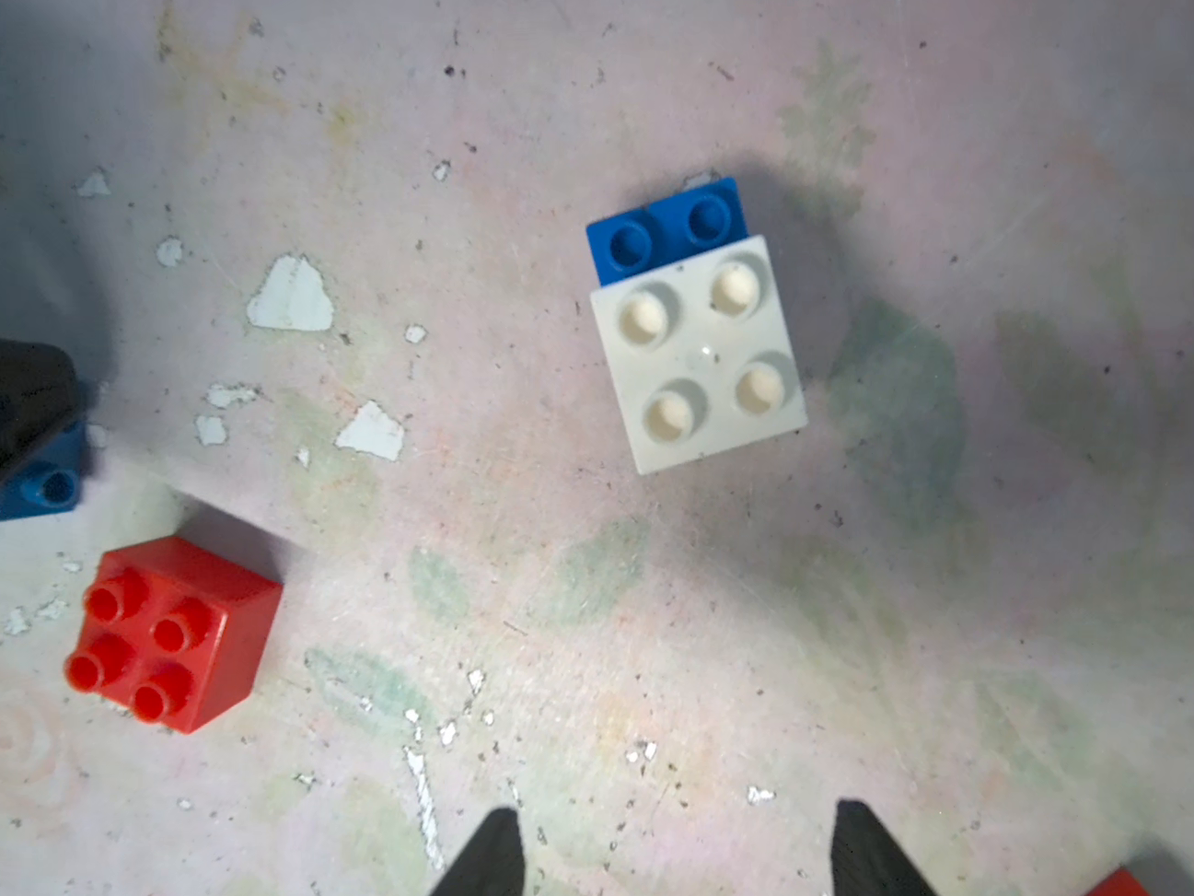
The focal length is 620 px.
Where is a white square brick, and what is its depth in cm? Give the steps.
Location: (694, 331)
Endpoints: (612, 379), (787, 330)
Span in the image = √((787 − 612)² + (379 − 330)²) = 182 px
Actual span ≈ 3.2 cm
Distance = focal length × actual span ÷ span in the image = 620 × 3.2 ÷ 182 = 10.9 cm
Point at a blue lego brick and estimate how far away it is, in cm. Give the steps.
Location: (645, 238)
Endpoints: (592, 256), (740, 206)
Span in the image = √((740 − 592)² + (256 − 206)²) = 156 px
Actual span ≈ 3.1 cm
Distance = focal length × actual span ÷ span in the image = 620 × 3.1 ÷ 156 = 12.3 cm
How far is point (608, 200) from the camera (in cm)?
14.7
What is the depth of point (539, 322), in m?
0.151
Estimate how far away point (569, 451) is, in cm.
15.3
